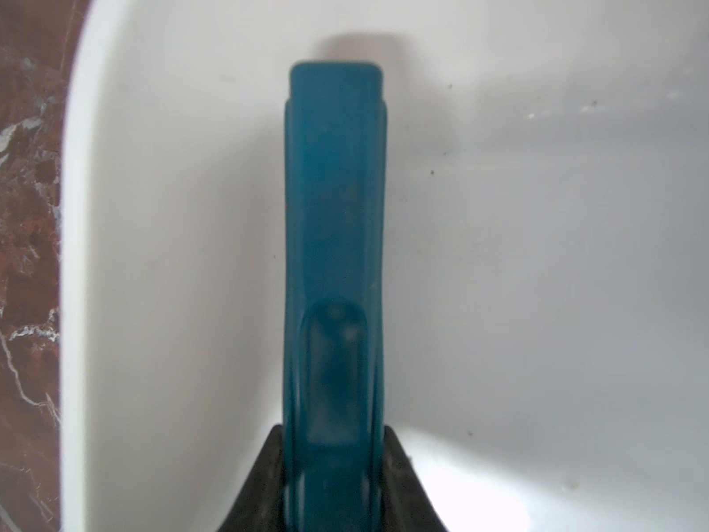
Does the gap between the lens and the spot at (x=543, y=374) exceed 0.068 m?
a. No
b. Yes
b
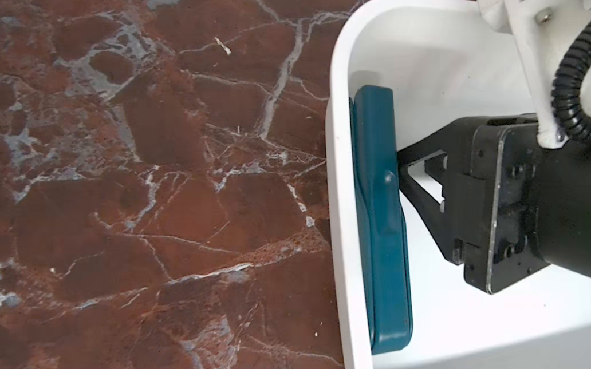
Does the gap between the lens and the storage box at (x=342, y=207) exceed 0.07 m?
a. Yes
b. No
a
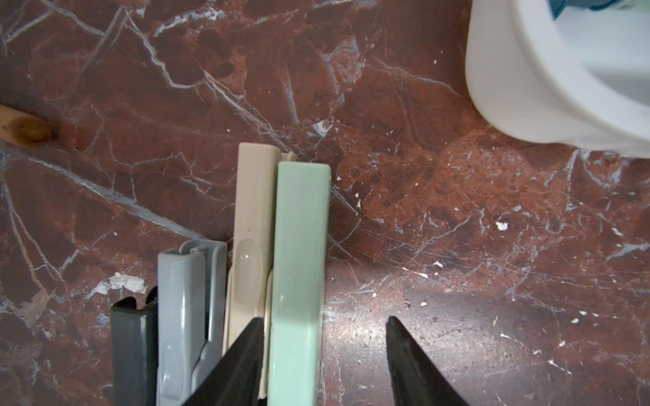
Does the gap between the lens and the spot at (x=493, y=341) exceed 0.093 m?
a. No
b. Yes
b
